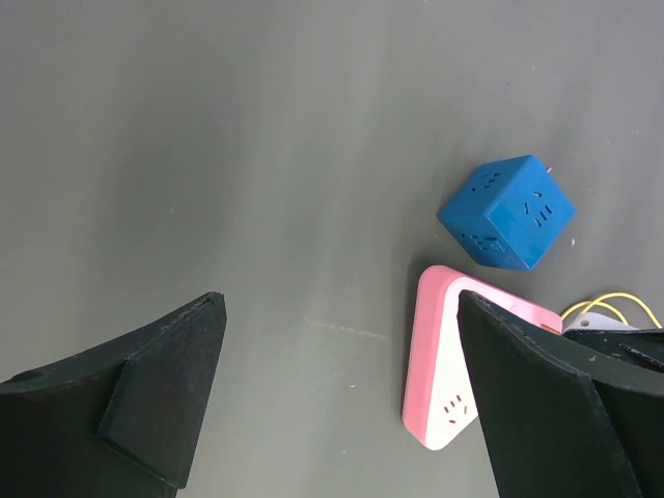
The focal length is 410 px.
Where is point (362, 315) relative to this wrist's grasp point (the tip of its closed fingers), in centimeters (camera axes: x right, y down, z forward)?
(1.8, 3.1, 15.5)

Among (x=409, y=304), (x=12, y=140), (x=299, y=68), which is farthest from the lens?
(x=409, y=304)

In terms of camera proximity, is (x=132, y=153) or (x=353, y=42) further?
(x=353, y=42)

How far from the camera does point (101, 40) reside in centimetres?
24.0

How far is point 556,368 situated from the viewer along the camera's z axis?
0.080 meters

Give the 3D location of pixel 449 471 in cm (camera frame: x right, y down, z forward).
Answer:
(9.5, 18.8, 34.0)

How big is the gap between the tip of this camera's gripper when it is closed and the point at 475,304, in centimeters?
4.8

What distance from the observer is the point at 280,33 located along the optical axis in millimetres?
273

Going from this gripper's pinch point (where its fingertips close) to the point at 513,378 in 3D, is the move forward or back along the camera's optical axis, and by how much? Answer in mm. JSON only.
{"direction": "back", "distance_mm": 49}

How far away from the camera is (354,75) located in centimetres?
29.1

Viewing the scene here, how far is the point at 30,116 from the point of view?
0.759 feet

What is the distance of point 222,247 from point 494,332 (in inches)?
7.84

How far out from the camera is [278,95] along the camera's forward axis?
0.902ft

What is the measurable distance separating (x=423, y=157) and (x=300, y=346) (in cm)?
17.0

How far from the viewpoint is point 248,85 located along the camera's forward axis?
26.8 centimetres

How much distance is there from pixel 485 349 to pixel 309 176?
7.64 inches

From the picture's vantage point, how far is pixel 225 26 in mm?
262

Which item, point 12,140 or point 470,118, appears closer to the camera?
point 12,140

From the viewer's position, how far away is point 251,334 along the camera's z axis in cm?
27.9

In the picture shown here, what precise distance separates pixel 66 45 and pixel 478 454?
0.425 metres

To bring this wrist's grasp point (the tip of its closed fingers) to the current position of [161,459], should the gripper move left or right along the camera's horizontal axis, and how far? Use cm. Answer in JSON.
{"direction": "left", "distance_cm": 4.4}

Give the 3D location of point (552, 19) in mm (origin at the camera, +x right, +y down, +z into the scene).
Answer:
(185, -198, 344)

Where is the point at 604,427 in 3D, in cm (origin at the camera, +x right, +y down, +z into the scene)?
(4.4, 2.9, 6.5)

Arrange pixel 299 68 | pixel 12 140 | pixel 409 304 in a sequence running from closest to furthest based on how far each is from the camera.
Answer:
1. pixel 12 140
2. pixel 299 68
3. pixel 409 304

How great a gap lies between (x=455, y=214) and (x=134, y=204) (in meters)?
0.219

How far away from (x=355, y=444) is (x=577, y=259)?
0.257m

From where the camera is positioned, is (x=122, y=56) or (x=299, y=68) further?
(x=299, y=68)
